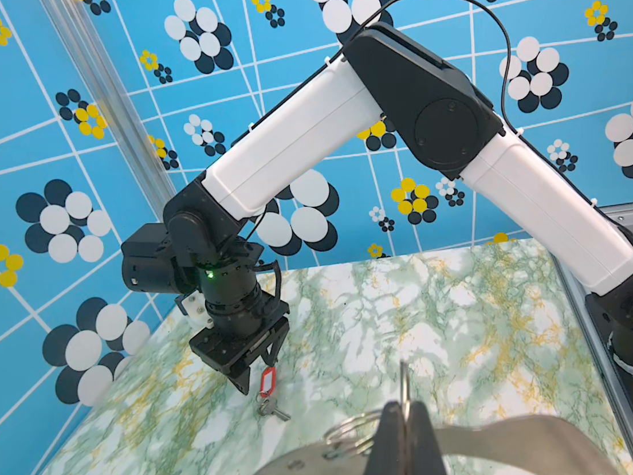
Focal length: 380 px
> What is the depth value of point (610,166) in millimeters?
569 mm
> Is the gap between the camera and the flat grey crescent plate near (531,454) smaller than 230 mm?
no
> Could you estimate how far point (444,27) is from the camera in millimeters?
543 mm
